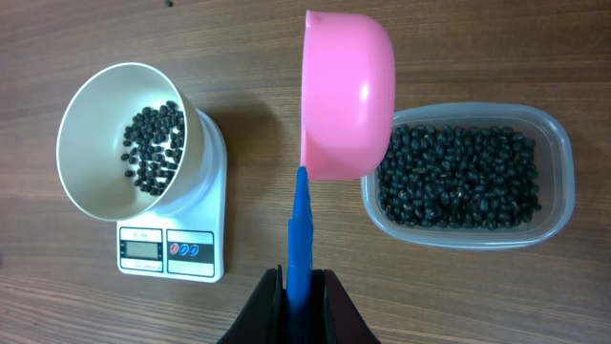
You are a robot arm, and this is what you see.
Question: i need the depth for pixel (268, 68)
Answer: ~399 mm.

Question: i need the depth for pixel (300, 308)
Answer: ~77 mm.

Question: i need the depth for pixel (447, 302)
Answer: ~315 mm.

Question: i need the depth for pixel (446, 230)
Answer: ~282 mm.

Question: i need the depth for pixel (335, 149)
Answer: ~113 mm.

